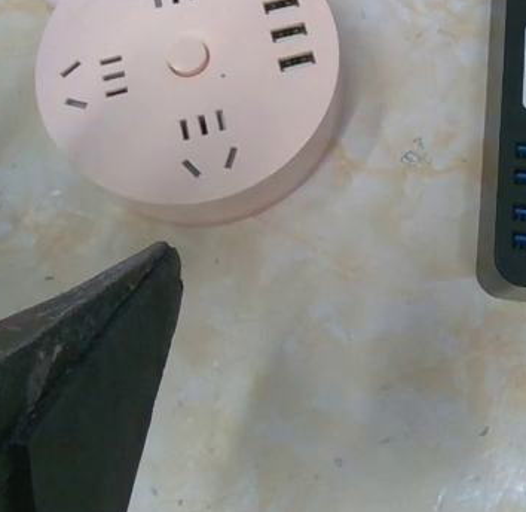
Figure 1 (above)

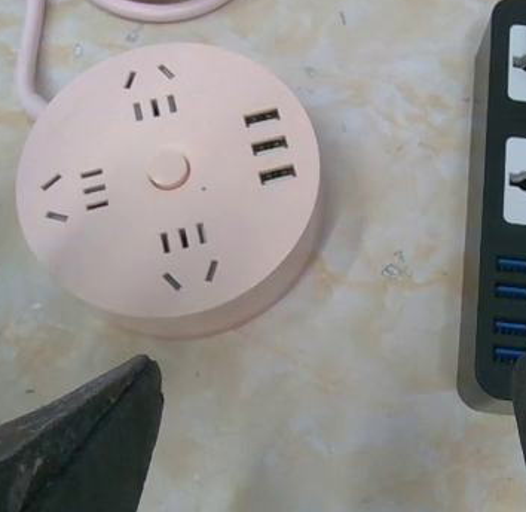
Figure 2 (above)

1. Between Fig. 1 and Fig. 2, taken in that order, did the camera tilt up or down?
up
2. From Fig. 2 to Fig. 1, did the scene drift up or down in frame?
up
